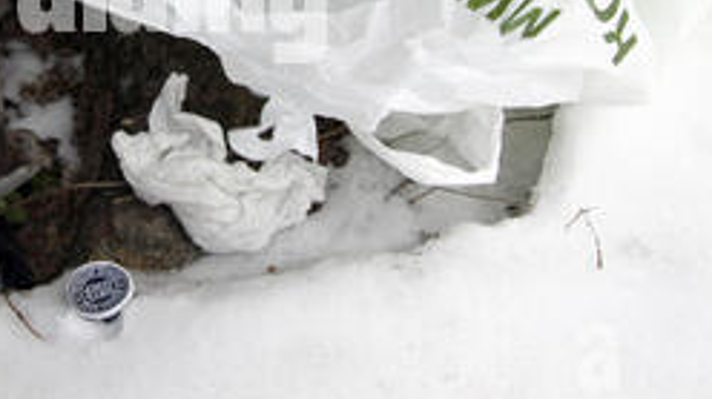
Q: Does the gap between the lens and the plastic bag handle near 440,167 exceed 69 centimeters? Write 1 for yes and 0 for no.
A: 1
Q: How far do you reckon the plastic bag handle near 440,167 is from the crumpled white paper near 213,179? Give it in cm.
A: 15 centimeters
Q: Tell me how far it is between pixel 500,340 and pixel 351,317. Give it in cm.
A: 9 centimeters
Q: is pixel 500,340 nearer to camera compared to pixel 18,159
Write 1 for yes and 0 for no.
A: 1
Q: How far off is pixel 18,159 from pixel 460,256? Give it in cm.
A: 31 centimeters
Q: At what distance from the camera does the crumpled white paper appear? Give it in cm.
A: 96 centimeters
Q: From this vantage point, how far off is pixel 351,317? Give it in cm.
A: 92 centimeters
